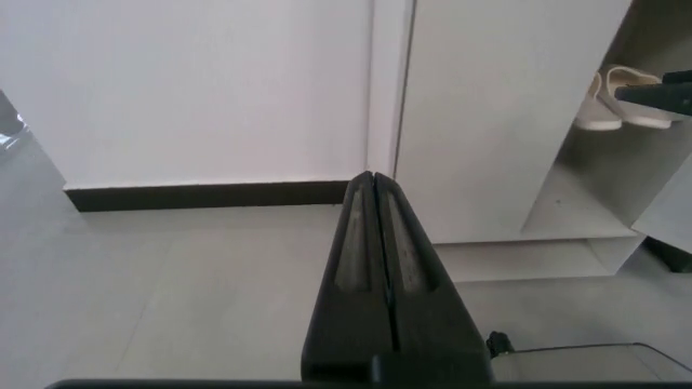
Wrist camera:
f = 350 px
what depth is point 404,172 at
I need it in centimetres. About 48.1 cm.
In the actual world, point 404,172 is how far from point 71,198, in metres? About 0.702 m.
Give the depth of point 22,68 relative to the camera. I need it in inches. About 22.7 in.
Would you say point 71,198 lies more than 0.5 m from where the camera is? Yes.
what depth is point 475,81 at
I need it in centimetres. About 40.7 cm.
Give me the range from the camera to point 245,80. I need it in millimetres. About 617 mm.
